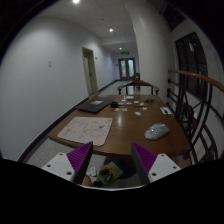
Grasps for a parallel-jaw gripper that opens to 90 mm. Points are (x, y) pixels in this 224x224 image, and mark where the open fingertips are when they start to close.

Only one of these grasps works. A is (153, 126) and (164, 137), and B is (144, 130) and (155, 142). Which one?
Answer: A

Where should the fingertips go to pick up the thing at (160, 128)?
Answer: [[145, 131], [157, 140]]

